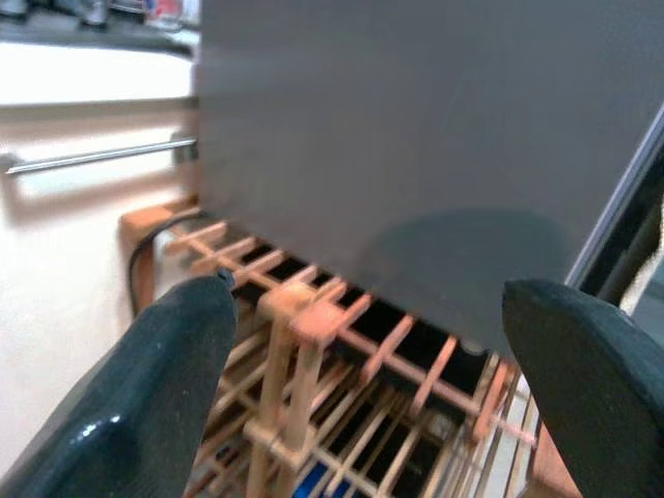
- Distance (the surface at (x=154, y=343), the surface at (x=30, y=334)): 47.5 centimetres.
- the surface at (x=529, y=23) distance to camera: 26.7 centimetres.
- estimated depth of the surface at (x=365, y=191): 37.8 centimetres.
